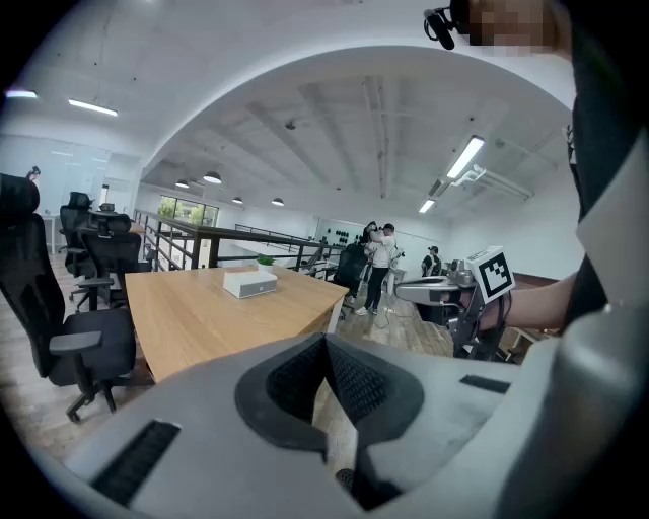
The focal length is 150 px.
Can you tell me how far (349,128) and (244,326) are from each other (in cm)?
395.3

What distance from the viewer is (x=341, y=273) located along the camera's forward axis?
267.5 centimetres

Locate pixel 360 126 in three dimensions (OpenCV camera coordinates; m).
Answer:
(0.751, -2.850, 2.590)

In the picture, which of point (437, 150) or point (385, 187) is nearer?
point (437, 150)

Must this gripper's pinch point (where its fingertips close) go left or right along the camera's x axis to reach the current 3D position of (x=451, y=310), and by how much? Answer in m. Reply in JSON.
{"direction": "right", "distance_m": 0.222}

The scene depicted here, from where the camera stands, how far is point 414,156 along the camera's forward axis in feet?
9.77

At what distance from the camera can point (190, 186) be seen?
4.47 metres

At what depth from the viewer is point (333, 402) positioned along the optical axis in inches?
37.61

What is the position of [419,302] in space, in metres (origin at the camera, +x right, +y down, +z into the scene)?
(0.159, 0.071, 0.230)

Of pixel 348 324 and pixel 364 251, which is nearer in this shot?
pixel 348 324

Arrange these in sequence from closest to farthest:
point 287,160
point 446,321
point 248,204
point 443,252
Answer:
point 446,321
point 287,160
point 443,252
point 248,204

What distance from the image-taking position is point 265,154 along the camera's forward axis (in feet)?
13.86

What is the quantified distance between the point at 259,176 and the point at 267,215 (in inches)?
66.83

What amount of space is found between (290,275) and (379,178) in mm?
4559

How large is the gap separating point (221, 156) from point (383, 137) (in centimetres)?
503.0

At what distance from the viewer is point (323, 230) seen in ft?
20.44

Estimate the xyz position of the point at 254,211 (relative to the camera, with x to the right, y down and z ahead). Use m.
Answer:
(-3.214, -2.234, 6.415)

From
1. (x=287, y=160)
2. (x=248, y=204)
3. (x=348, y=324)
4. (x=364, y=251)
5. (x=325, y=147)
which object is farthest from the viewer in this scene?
(x=248, y=204)

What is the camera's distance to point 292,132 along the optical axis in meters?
3.19

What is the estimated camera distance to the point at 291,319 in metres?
0.60

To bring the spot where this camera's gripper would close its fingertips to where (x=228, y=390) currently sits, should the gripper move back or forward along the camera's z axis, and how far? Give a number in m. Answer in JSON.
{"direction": "back", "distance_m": 0.067}

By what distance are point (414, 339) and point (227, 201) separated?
806.3 centimetres

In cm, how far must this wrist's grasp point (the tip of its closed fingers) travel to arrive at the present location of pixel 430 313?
25.7

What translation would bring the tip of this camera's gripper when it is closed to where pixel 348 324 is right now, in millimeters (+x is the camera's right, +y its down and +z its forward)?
(347, 930, 2109)

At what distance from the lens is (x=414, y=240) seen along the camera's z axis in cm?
549.9

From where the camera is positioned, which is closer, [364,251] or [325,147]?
[364,251]

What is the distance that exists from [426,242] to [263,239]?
236.59 inches
